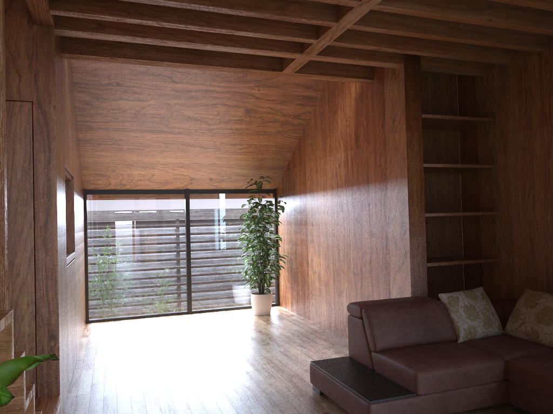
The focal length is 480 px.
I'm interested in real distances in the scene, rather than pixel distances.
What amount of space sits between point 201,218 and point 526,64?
13.0 feet

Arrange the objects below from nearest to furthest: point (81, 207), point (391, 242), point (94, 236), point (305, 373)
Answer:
point (305, 373) → point (391, 242) → point (81, 207) → point (94, 236)

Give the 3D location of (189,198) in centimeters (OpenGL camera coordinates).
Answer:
(-119, 14, -599)

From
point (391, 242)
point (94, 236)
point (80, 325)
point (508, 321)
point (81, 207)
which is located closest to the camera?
point (508, 321)

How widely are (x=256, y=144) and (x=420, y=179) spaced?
2391mm

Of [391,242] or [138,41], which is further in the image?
[391,242]

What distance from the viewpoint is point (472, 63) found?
3844 mm

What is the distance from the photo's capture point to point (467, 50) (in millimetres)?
3497

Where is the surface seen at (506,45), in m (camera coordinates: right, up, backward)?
(1.52, 1.12, -3.27)

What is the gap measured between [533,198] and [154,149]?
3725 millimetres

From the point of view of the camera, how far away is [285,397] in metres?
3.06

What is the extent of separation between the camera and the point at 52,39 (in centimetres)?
277

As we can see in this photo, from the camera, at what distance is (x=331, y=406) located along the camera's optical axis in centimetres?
290

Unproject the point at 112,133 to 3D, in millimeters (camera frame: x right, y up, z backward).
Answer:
(-1760, 778, -4906)

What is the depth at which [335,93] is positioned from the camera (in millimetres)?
4697

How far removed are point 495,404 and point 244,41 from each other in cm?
272

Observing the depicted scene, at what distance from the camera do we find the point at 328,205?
488 centimetres

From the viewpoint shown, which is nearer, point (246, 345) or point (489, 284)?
point (489, 284)

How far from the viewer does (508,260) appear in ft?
12.3

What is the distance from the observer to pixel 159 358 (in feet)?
13.2

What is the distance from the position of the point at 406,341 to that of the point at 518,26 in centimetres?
208

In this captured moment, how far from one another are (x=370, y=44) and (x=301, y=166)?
8.00 feet

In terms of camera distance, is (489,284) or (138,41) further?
(489,284)
